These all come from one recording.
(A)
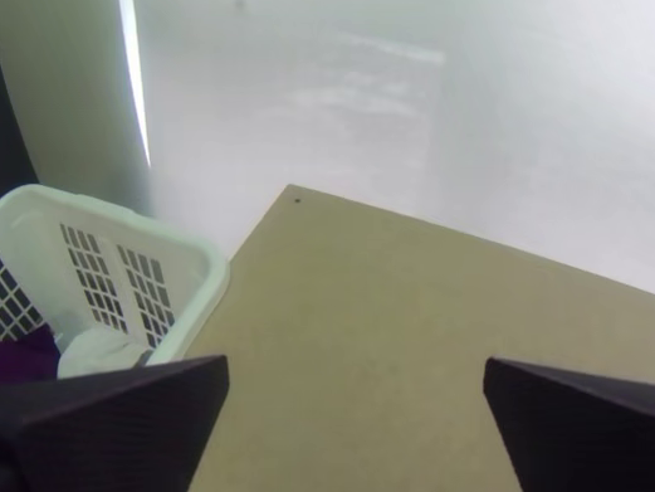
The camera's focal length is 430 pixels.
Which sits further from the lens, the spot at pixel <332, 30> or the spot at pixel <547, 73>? the spot at pixel <332, 30>
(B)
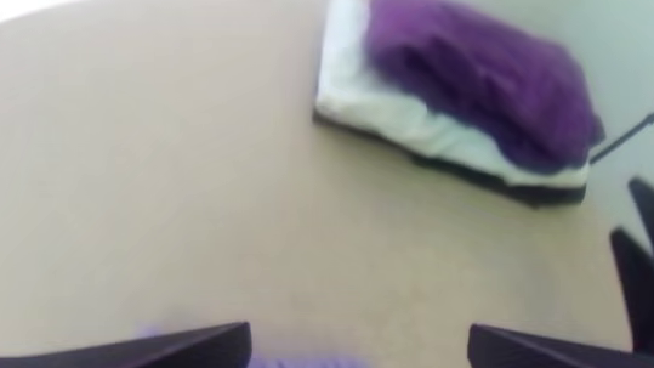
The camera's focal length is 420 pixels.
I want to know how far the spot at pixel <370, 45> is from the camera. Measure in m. 0.332 m
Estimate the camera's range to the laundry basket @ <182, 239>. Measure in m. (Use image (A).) 0.434 m
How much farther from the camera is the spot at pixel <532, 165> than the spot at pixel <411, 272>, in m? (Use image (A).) 0.079 m
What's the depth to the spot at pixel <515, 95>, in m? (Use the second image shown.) 0.351 m
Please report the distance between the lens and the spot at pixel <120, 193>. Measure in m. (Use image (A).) 0.928 m
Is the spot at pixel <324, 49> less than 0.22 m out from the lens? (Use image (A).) no
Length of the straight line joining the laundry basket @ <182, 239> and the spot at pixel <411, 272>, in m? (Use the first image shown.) 0.237 m
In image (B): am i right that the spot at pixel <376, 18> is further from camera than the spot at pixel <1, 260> yes
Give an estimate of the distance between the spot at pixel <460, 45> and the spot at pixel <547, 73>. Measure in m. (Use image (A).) 0.106 m
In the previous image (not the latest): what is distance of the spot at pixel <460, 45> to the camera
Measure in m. 0.449 m
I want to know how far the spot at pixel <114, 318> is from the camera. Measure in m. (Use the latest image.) 0.221 m
